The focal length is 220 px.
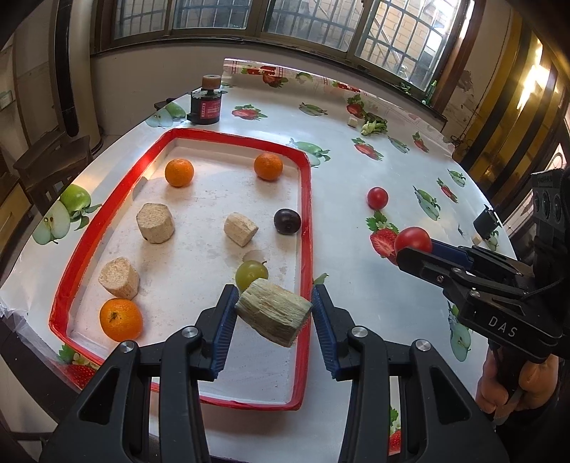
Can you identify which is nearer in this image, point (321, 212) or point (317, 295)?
point (317, 295)

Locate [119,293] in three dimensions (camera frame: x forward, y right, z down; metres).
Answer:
(0.134, -0.118, 0.046)

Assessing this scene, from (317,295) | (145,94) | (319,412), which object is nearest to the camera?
(317,295)

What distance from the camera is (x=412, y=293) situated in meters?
0.220

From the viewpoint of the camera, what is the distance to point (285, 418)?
0.402 feet

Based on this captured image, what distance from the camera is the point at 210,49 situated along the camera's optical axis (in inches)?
38.69

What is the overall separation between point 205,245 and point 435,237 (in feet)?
1.153

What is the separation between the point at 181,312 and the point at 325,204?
21.1cm

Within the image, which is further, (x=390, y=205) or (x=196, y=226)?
(x=390, y=205)

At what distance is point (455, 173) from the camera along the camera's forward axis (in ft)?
1.775

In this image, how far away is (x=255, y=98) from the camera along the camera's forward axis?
48.8 centimetres

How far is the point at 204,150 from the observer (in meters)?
0.287

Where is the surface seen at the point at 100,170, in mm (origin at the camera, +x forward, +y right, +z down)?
(216, -230, -85)

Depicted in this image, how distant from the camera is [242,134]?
0.351 m

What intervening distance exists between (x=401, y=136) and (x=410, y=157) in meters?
0.146

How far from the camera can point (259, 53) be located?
0.998m

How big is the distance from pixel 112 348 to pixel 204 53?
1558 millimetres
